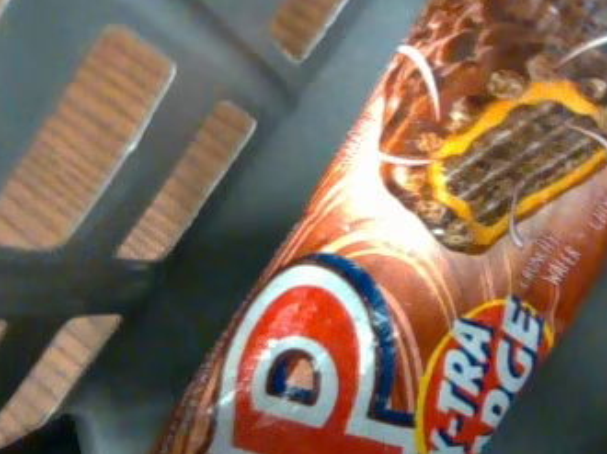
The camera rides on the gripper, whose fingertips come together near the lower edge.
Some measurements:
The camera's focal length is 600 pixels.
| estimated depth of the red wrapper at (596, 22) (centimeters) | 8.5 |
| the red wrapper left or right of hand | right |
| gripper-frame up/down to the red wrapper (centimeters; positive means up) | 6.2 |
